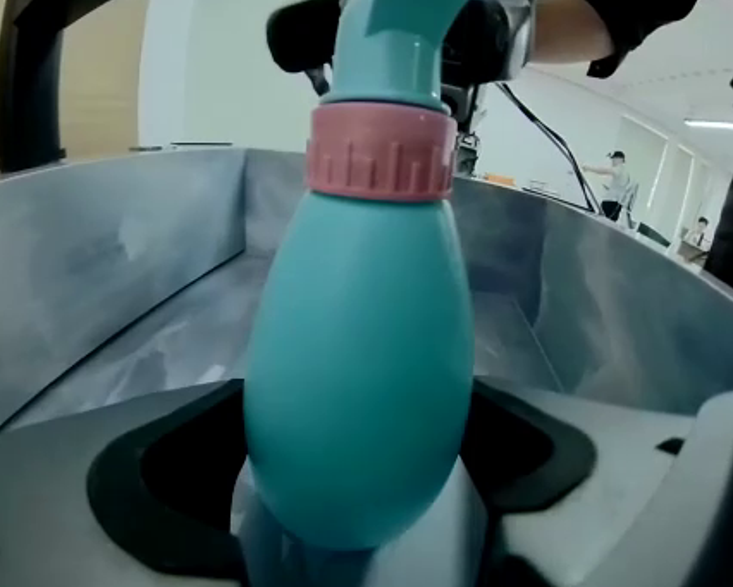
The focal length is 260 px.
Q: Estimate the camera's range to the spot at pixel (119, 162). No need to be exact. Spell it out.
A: One hundred twenty millimetres
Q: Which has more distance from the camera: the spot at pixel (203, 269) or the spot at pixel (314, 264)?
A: The spot at pixel (203, 269)
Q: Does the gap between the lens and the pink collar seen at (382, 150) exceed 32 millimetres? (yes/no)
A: Yes
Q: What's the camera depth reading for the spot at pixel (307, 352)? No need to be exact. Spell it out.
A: Seventy millimetres
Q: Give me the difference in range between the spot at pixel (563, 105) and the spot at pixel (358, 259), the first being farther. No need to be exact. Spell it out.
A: Two thousand two hundred one millimetres
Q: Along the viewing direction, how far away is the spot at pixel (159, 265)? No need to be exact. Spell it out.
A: One hundred eighty-eight millimetres
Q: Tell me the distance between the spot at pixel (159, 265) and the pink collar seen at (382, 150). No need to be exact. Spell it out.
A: Two hundred twenty-six millimetres
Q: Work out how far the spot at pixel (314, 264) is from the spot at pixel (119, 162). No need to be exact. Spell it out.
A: One hundred eighty-one millimetres
